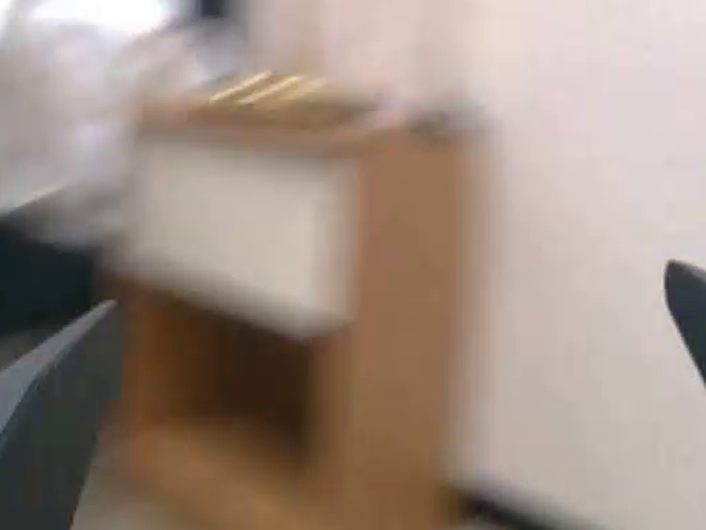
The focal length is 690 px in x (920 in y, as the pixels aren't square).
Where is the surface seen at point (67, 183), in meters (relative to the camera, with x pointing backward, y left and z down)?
(-0.848, 0.360, -0.077)

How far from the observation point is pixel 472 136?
35.30 inches

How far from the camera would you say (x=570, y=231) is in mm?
905

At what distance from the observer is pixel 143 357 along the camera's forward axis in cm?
98.5

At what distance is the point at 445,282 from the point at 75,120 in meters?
0.492

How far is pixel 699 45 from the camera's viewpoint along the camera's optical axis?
79.6 cm

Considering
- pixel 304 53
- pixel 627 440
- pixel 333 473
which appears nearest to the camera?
pixel 333 473

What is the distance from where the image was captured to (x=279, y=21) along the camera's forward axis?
3.815 feet

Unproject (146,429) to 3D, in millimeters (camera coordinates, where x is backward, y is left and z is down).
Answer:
(-1002, 303, 179)

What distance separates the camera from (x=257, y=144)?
75.7cm

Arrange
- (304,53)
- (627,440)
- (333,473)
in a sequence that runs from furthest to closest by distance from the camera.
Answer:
(304,53), (627,440), (333,473)

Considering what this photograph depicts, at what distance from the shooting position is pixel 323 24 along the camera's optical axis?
1109mm

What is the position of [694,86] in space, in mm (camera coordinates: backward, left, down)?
(-804, -404, -159)

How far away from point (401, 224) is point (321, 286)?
0.122m

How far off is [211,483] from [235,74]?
0.548m

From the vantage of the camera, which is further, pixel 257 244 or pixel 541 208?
pixel 541 208

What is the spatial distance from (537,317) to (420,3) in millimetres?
383

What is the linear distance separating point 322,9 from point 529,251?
1.485 feet

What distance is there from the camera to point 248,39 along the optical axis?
1.211 m

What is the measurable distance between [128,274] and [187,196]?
0.563ft

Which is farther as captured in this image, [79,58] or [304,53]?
[304,53]

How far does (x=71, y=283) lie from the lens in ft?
3.229

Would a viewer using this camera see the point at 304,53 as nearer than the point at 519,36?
No
